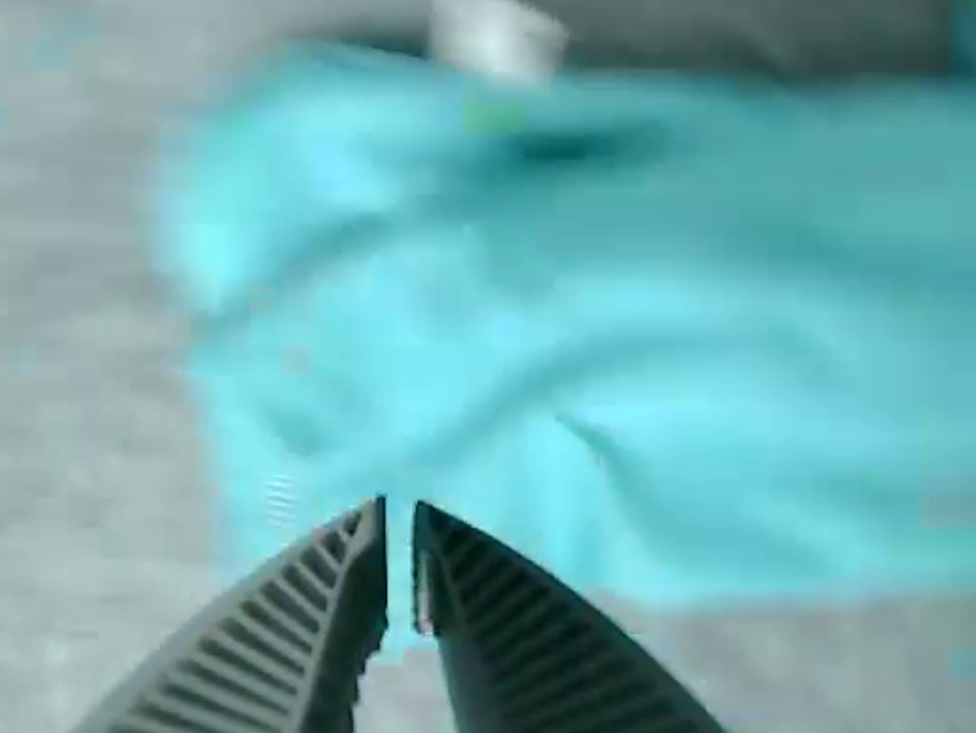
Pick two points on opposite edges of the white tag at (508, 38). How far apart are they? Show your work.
True span ≈ 2.7 cm
Edge pixels: (433, 20), (562, 52)
Span in the image = √((562 - 433)² + (52 - 20)²) = 133 px
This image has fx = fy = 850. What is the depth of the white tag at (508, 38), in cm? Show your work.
Depth = focal length · true span / span in the image = 850 · 2.7 / 133 = 17.3 cm
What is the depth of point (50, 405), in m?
0.205
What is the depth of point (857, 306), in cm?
19.1
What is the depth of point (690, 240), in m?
0.187
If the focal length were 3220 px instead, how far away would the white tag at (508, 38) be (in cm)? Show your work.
Depth = focal length · true span / span in the image = 3220 · 2.7 / 133 = 65.4 cm
